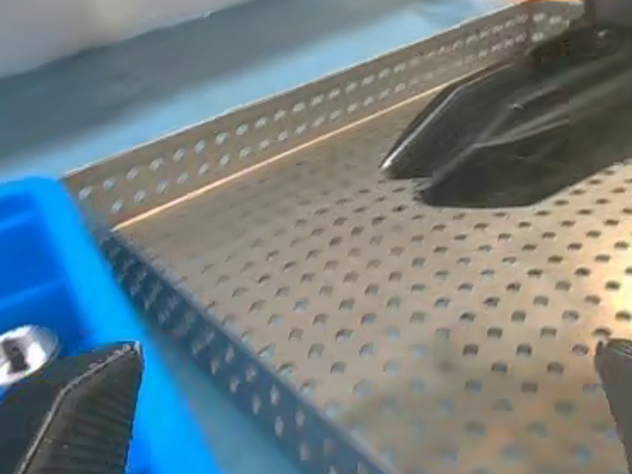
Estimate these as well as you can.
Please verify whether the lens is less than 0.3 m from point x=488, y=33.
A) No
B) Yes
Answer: A)
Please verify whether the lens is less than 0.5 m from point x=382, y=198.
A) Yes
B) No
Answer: A)
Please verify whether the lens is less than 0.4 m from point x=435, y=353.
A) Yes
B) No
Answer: A)
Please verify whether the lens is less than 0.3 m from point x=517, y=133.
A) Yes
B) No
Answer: A)
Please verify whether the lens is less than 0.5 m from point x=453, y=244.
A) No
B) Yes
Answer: B)
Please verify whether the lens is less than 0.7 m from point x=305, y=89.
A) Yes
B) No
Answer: A)
